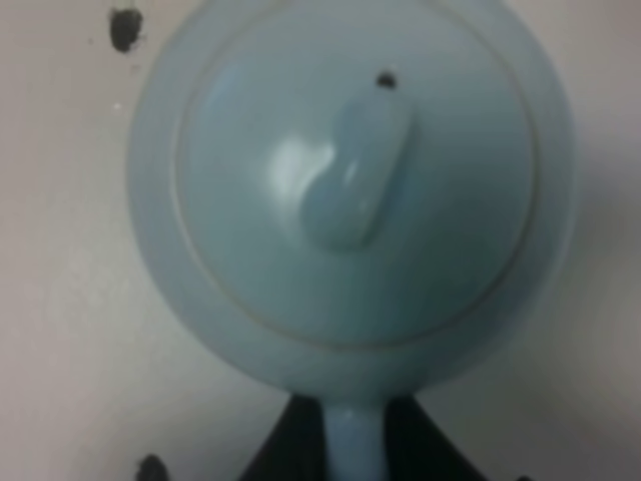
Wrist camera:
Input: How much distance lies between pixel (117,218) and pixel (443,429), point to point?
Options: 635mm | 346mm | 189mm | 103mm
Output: 103mm
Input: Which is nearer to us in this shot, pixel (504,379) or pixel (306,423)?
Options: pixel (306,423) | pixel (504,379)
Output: pixel (306,423)
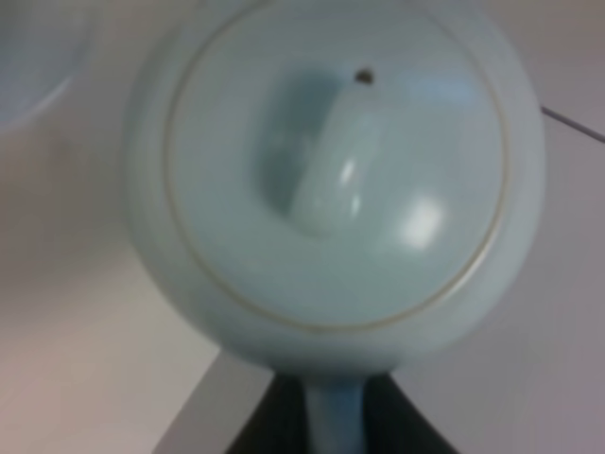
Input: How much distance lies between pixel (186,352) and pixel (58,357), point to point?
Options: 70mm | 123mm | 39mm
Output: 70mm
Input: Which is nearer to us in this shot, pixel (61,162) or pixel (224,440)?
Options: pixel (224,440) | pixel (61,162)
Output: pixel (61,162)
